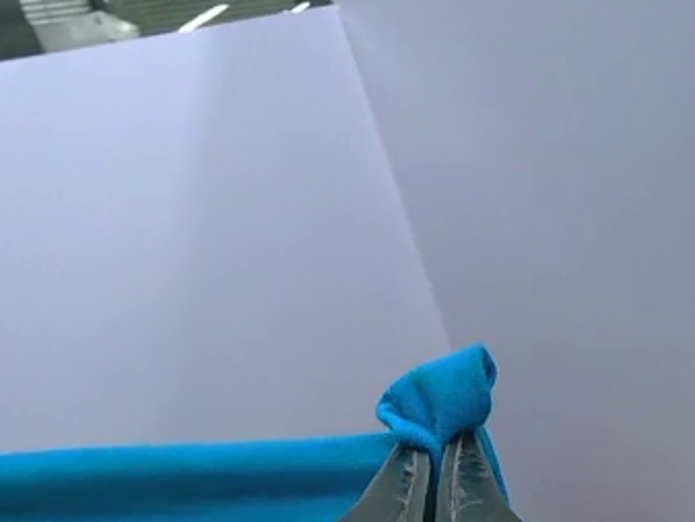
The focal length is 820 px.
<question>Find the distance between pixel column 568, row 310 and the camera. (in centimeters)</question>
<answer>Roughly 103.8cm.</answer>
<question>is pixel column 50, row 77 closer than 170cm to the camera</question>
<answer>Yep.</answer>
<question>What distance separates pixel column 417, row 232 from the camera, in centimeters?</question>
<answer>Roughly 121.1cm.</answer>
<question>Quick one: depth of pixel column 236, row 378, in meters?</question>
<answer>Roughly 1.044m.</answer>
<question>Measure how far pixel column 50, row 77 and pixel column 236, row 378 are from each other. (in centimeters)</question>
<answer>Roughly 39.7cm.</answer>
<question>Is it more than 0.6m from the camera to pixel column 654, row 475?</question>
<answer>Yep.</answer>
